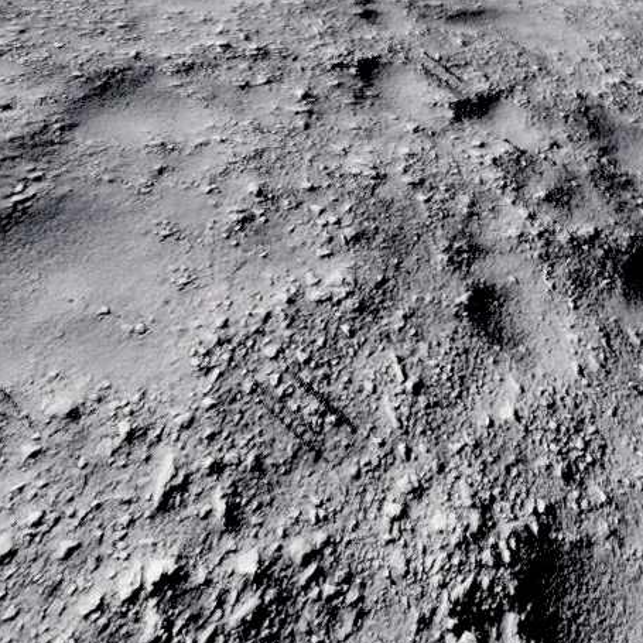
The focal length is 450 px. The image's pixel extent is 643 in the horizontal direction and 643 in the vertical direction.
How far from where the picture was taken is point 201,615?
5.12ft

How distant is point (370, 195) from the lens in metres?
2.93

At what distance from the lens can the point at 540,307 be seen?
252 cm

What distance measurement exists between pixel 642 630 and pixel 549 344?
122 centimetres

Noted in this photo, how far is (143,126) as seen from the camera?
307cm

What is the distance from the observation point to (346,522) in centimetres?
177

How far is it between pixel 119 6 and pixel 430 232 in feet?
12.5

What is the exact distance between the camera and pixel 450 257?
105 inches

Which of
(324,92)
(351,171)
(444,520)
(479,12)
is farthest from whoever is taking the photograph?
(479,12)

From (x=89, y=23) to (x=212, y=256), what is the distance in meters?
3.04

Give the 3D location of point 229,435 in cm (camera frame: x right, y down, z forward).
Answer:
(-37, 46, 191)

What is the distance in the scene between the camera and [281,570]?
166 cm

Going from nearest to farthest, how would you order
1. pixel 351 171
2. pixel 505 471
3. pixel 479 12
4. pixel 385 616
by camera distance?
pixel 385 616 → pixel 505 471 → pixel 351 171 → pixel 479 12

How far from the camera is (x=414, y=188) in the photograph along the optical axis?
9.95 ft

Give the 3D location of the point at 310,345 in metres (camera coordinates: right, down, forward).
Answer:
(-0.05, 0.11, 2.20)

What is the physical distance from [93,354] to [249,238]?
1004 millimetres

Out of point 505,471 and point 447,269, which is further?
point 447,269

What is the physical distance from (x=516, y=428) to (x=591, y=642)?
0.77 m

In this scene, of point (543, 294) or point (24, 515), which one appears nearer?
point (24, 515)

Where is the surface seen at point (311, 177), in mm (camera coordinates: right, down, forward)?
(-64, -974, 2968)

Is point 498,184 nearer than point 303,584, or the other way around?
point 303,584

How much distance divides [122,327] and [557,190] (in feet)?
10.0

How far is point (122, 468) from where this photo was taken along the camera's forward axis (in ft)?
5.88
